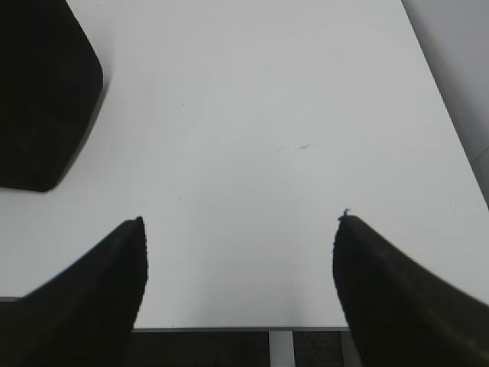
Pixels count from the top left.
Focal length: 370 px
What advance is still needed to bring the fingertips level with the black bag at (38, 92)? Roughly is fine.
21 cm ahead.
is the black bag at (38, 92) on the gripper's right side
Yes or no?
No
